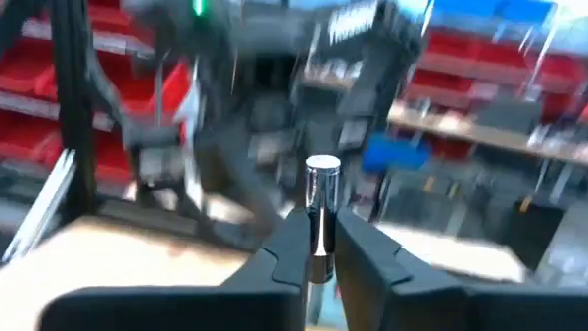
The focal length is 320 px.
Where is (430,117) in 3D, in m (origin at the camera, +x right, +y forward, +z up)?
(1.096, 2.603, 0.384)

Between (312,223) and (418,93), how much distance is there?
291.9cm

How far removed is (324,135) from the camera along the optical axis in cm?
23.3

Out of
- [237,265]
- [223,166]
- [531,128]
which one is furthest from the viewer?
[531,128]

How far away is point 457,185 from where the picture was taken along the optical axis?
2.262 m

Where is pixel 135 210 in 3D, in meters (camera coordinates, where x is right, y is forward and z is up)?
(-0.260, 0.524, -0.073)

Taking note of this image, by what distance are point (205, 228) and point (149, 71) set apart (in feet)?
3.966

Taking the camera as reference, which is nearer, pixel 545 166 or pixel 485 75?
pixel 545 166

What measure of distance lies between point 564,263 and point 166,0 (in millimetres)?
2934

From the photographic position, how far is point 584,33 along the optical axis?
2.651 metres

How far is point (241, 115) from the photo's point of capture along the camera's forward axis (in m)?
0.226

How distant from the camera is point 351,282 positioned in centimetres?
8.0

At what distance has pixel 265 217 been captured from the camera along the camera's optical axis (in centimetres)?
18.0

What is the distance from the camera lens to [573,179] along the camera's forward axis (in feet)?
8.751

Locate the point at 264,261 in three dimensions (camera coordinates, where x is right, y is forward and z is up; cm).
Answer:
(-0.6, 6.8, -2.0)

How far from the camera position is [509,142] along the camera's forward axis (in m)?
2.406

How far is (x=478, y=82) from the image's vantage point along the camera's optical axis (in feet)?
9.160

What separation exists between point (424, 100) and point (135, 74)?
7.344 feet

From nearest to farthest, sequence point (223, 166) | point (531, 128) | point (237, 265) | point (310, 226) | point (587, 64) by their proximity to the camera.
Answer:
point (310, 226)
point (223, 166)
point (237, 265)
point (531, 128)
point (587, 64)

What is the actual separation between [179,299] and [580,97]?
369.2 centimetres

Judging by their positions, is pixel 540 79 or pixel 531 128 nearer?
pixel 531 128

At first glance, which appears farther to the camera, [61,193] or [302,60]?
[61,193]

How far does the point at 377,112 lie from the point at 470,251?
0.491m
